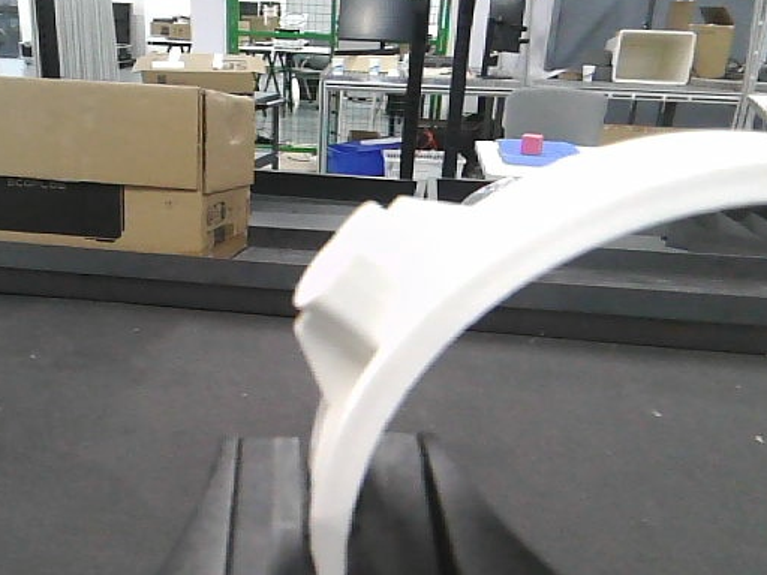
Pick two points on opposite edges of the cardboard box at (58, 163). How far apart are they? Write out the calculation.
Real size ≈ 21.8 cm
Edges: (54, 243), (63, 81)
Apparent size = sqrt((63 - 54)^2 + (243 - 81)^2) = 162 px
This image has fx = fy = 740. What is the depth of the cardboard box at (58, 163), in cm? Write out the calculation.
Distance = focal length * real size / apparent size = 740 * 21.8 / 162 = 99.6 cm
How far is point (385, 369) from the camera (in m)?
0.084
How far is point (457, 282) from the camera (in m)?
0.083
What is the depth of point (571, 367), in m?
0.884
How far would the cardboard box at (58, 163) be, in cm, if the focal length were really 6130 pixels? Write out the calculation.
Distance = focal length * real size / apparent size = 6130 * 21.8 / 162 = 824.9 cm
